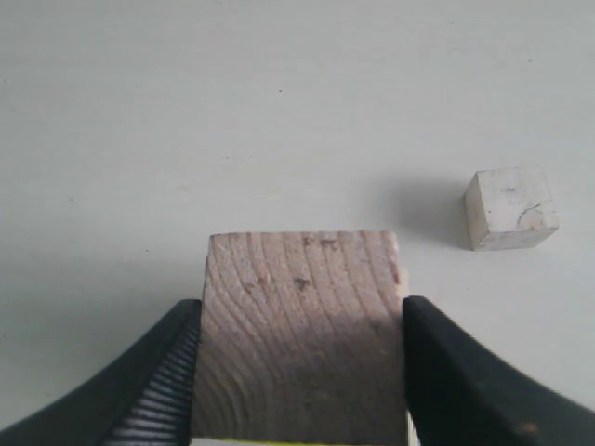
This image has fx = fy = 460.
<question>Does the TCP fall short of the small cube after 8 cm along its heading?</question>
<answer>Yes</answer>
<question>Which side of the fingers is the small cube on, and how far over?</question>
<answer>Should be 12.4 cm to the right.</answer>
